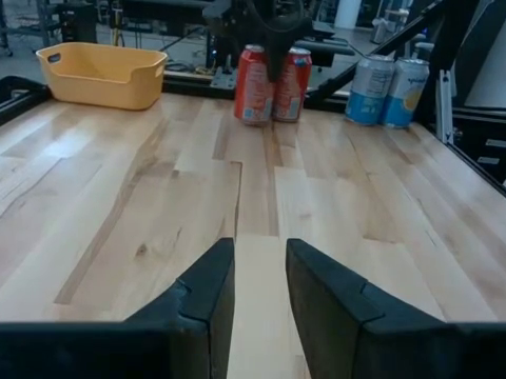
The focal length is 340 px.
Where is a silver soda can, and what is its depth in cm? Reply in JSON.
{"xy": [411, 74], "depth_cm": 61.5}
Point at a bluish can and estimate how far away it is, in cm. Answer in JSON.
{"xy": [373, 75], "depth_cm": 61.5}
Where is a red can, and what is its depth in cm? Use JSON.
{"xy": [292, 83], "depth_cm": 59.0}
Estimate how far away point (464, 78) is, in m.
2.915
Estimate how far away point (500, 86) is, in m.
2.757
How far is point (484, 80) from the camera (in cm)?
290.8
